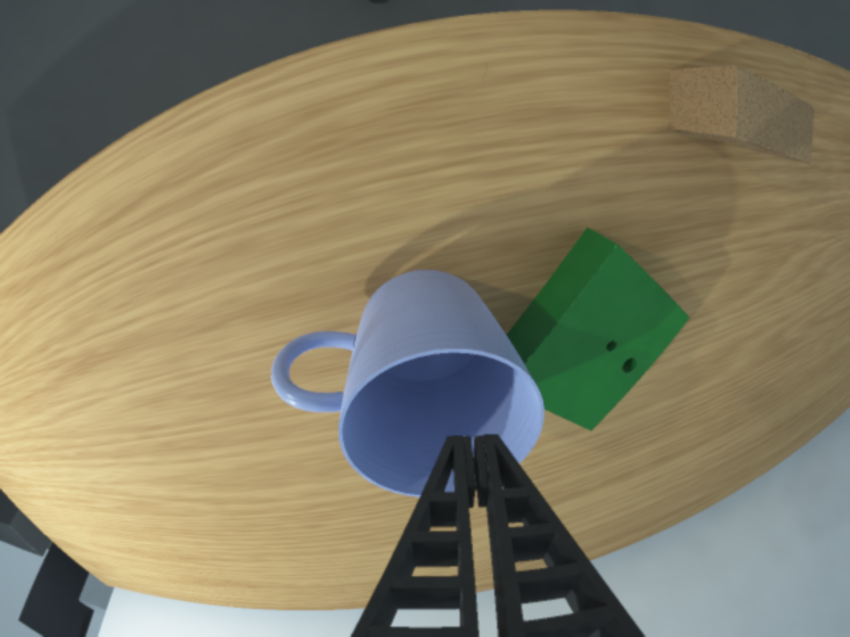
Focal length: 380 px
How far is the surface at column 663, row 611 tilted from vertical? About 0 degrees.
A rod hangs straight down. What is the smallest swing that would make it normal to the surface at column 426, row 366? About 0 degrees.
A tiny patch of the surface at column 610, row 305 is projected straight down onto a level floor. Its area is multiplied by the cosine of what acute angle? About 0 degrees.
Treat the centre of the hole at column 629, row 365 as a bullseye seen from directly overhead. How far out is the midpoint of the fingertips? About 15 cm.
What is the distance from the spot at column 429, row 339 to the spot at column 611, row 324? About 14 cm.
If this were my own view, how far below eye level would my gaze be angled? About 62 degrees.
